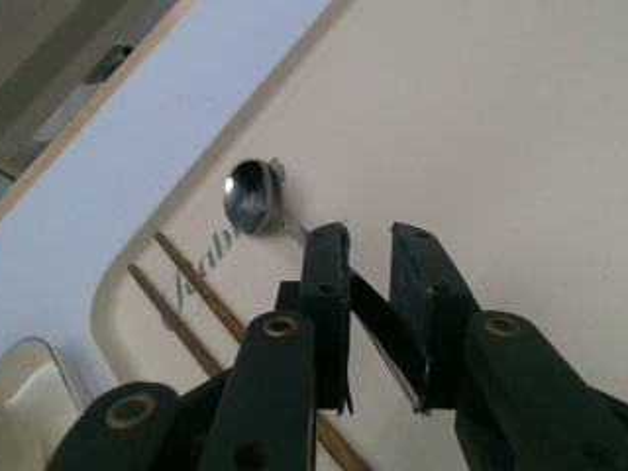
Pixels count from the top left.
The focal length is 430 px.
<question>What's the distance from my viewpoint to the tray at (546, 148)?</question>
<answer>Close to 16.0 centimetres.</answer>
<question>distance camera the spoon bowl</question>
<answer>I'd estimate 20.7 centimetres.</answer>
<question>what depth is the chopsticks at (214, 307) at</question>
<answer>Around 19.4 centimetres.</answer>
